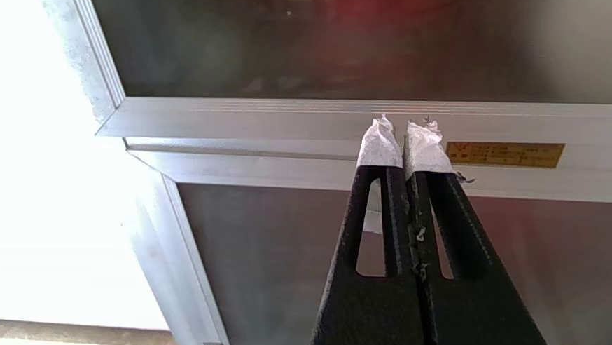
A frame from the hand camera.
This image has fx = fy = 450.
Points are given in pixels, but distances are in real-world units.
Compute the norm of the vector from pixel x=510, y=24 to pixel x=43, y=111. 605 mm
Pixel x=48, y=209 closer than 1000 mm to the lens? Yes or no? yes
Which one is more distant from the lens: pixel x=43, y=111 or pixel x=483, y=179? pixel x=43, y=111
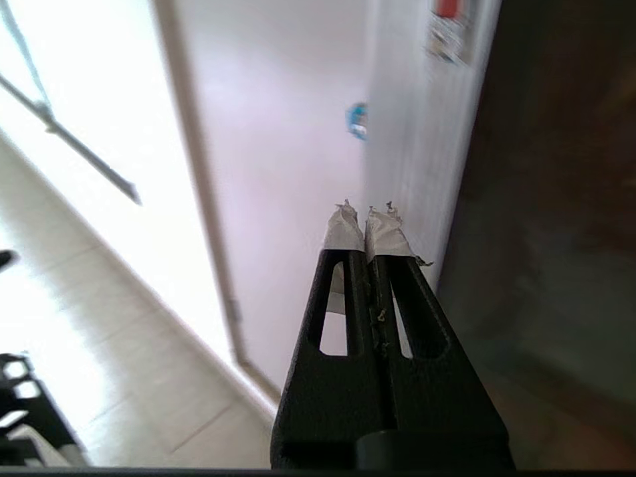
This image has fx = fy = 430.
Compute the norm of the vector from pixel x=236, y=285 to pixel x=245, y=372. 410 mm
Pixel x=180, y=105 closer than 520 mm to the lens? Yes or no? no
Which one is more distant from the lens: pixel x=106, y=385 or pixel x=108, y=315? pixel x=108, y=315
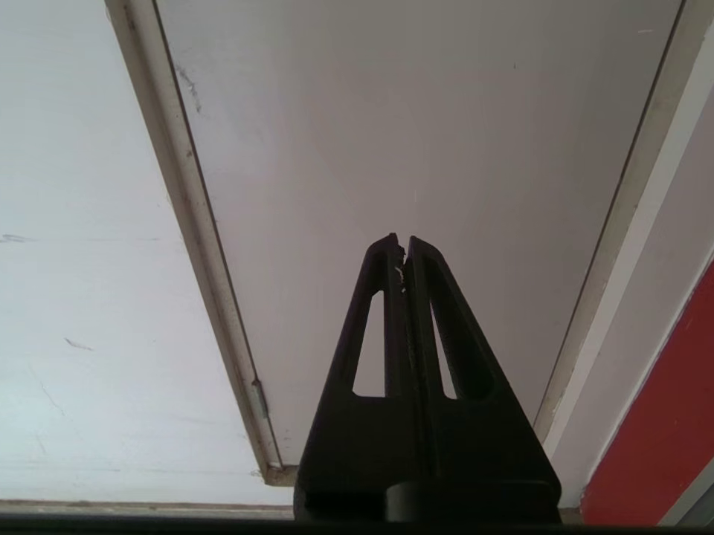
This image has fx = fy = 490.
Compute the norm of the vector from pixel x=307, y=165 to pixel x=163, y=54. 182 mm
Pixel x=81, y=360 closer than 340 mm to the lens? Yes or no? no
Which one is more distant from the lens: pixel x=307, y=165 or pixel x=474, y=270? pixel x=474, y=270
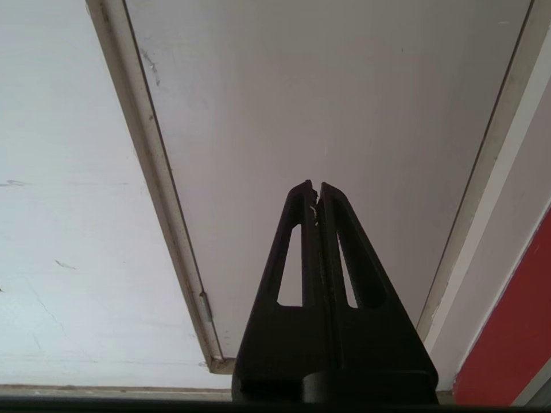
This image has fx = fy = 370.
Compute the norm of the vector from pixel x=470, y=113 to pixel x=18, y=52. 608 mm
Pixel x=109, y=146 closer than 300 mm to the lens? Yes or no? no
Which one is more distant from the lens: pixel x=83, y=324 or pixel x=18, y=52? pixel x=83, y=324
